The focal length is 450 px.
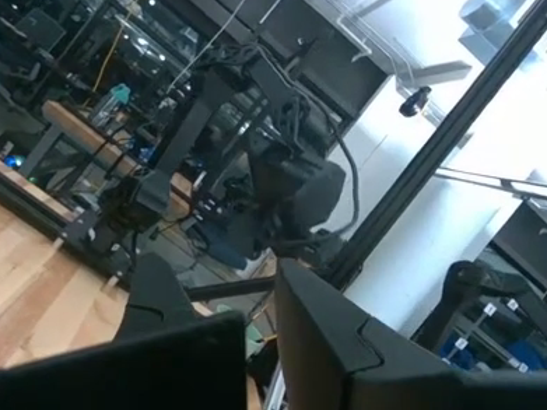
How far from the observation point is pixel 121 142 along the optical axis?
205.4 cm

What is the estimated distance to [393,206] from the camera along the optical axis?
836 mm

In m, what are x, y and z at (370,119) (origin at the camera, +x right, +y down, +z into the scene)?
(0.892, -0.799, 4.300)

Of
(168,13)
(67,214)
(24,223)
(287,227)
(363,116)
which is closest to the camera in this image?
(287,227)

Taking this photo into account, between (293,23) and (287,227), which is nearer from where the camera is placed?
(287,227)

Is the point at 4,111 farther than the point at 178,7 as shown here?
No

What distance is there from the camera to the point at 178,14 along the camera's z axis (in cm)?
403.8

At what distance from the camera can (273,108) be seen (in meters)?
0.606

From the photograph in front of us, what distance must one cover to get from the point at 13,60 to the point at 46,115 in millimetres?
2252

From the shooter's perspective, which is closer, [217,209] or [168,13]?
[217,209]

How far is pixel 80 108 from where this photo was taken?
2.105 meters

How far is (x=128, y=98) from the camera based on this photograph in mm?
2071

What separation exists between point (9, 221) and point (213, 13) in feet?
12.861

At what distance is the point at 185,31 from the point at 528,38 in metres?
3.564

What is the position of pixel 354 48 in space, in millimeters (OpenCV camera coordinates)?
(774, -1515, 4414)

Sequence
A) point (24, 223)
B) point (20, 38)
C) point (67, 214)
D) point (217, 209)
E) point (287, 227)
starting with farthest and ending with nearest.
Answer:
point (20, 38), point (217, 209), point (67, 214), point (24, 223), point (287, 227)

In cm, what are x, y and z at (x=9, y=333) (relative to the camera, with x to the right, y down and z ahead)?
(-27.3, 13.3, 44.8)

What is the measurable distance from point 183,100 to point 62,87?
3.371 m

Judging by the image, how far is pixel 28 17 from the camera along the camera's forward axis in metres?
3.565

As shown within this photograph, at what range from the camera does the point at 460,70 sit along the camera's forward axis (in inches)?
145.10

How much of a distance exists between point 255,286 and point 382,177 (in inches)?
143.77

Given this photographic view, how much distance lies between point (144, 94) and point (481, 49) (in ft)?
8.473

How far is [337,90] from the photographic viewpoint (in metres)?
4.398
